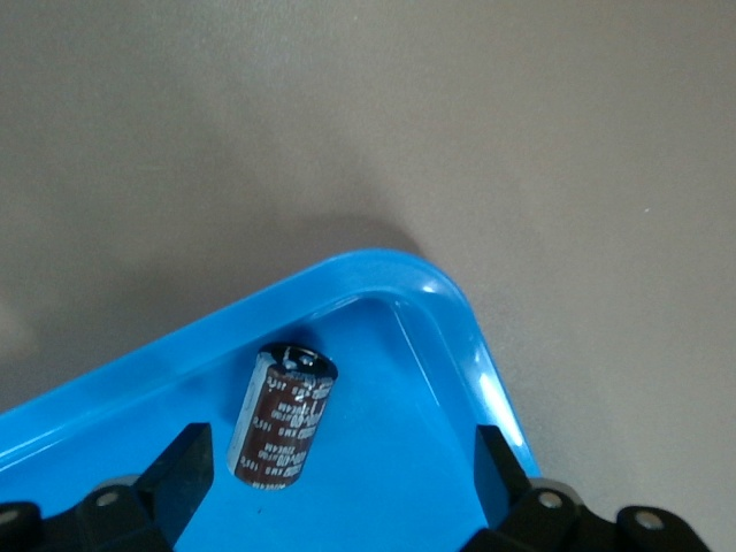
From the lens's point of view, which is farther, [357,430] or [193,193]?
[357,430]

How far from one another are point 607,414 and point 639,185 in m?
0.100

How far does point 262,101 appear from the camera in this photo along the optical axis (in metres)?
0.156

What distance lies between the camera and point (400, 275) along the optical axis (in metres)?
0.142

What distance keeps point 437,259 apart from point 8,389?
17.5cm

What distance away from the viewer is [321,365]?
163mm

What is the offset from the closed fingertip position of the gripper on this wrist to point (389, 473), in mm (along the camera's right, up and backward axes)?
(18, -22, -29)

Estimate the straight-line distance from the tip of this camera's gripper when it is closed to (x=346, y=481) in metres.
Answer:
0.038

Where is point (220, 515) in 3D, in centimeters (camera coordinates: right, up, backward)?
(-6.5, -10.1, -19.1)

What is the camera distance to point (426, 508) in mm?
200

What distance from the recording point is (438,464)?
195 millimetres

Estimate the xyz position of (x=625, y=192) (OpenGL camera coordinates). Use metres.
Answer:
(0.100, 0.035, -0.175)

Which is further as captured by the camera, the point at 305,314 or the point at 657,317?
the point at 657,317

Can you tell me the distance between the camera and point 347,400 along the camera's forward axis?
0.601 feet

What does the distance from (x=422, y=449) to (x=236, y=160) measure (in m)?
0.140

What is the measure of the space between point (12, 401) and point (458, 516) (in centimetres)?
19.2

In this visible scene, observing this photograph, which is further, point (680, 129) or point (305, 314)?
point (680, 129)

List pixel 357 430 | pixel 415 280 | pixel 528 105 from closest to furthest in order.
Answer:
pixel 415 280 → pixel 528 105 → pixel 357 430

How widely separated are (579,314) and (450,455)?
82mm

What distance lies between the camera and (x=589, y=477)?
20.6 cm

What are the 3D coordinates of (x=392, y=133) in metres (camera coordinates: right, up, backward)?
(0.008, 0.053, -0.162)

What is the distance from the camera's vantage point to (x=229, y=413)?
0.588 ft

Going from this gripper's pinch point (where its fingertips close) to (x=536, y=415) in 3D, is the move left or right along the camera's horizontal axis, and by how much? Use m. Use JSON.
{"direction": "right", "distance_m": 0.083}

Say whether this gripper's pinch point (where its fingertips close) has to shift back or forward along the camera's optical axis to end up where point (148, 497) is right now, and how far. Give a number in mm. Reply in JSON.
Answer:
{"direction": "back", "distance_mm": 51}

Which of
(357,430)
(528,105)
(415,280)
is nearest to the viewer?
(415,280)

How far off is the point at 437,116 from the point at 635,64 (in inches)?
3.00

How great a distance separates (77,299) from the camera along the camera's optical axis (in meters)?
0.167
